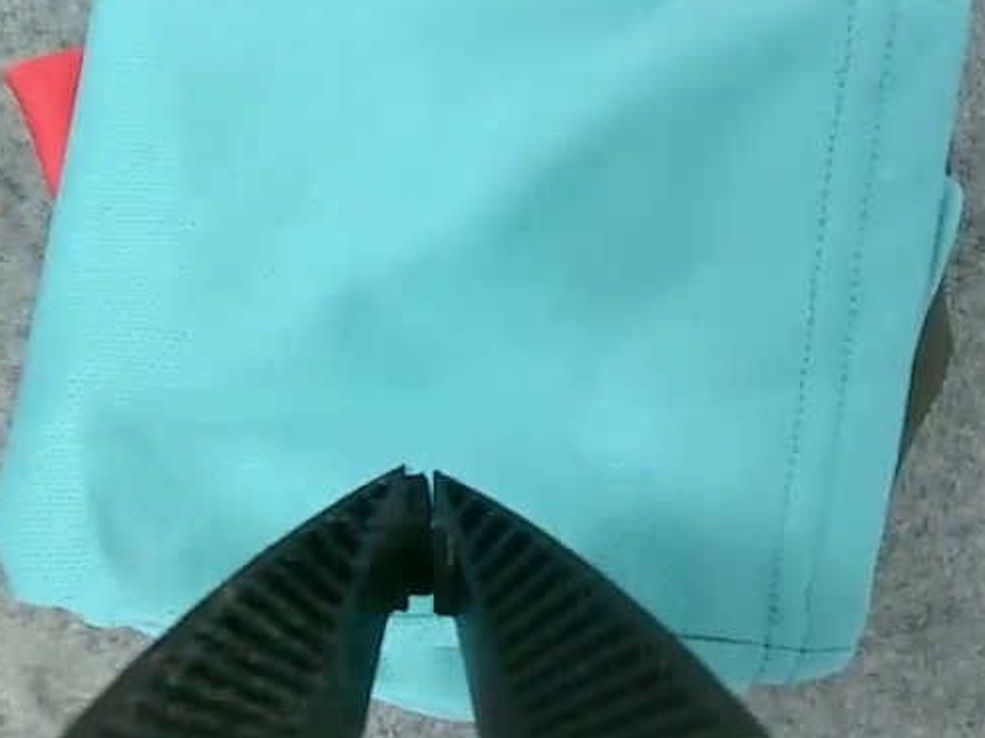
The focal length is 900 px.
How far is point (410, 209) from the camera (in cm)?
16.8
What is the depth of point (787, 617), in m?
0.162
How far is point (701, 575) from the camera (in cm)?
16.3
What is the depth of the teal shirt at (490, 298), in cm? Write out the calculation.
True size ≈ 16.1 cm
Edges: (47, 253), (916, 343)
Apparent size = √((916 - 47)² + (343 - 253)²) = 874 px
Distance = focal length · true size / apparent size = 900 · 16.1 / 874 = 16.6 cm
